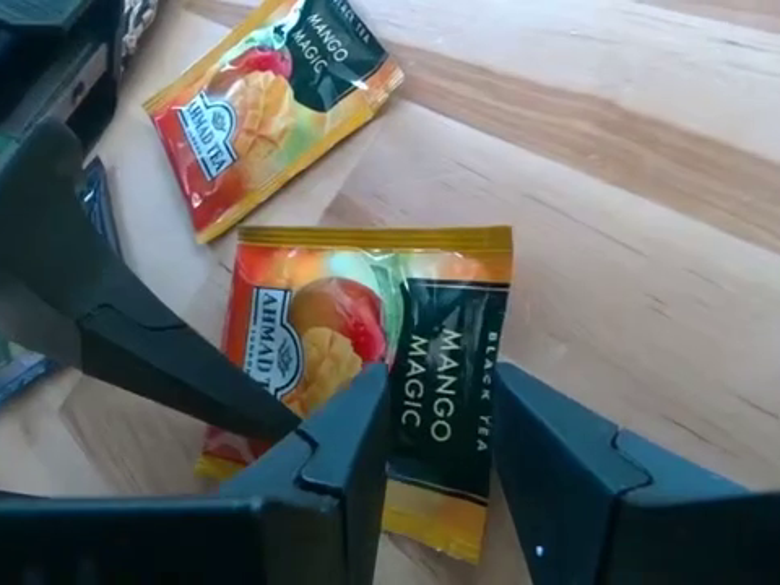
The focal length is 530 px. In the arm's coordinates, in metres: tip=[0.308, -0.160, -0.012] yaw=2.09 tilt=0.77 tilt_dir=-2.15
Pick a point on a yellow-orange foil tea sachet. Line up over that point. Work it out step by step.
Yellow-orange foil tea sachet: at (350, 298)
Going straight down, the gripper lands at: (453, 387)
Gap right in the image ≈ -0.024 m
Gap up in the image ≈ 0.022 m
Image right, in the arm's axes = (cos(yaw), sin(yaw)) = (cos(2.09), sin(2.09)) = (-0.496, 0.868)
Image up, in the arm's axes = (-sin(yaw), cos(yaw)) = (-0.868, -0.496)
Move = gap right × image right + gap up × image up = -0.024 × (-0.496, 0.868) + 0.022 × (-0.868, -0.496) = (-0.007, -0.032) m
Target = tip + move = (0.308, -0.160) + (-0.007, -0.032) = (0.301, -0.192) m
Length of the move = √((-0.007)² + (-0.032)²) = 0.033 m
Lined up before moving (within 0.02 m)? 0.033 ≥ 0.02, so no
